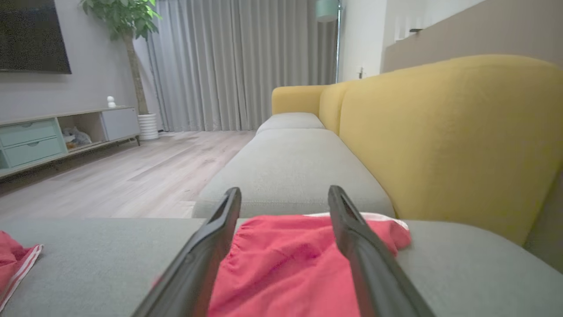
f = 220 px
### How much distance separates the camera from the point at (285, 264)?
0.24 m

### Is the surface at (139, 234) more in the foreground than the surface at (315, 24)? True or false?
true

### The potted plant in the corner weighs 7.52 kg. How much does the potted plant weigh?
7.52 kg

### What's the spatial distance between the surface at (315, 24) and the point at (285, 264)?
3.61 m

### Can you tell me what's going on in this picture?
A gripper's two dark fingers are over a piece of red fabric on a grey and yellow sofa, in a living room with a plant, curtains and a low cabinet.

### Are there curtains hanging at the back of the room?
Yes, long grey curtains hang at the back of the room.

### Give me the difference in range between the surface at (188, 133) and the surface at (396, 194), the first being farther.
2.85 m

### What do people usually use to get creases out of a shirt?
An iron

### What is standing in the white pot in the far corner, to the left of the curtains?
A tall leafy plant

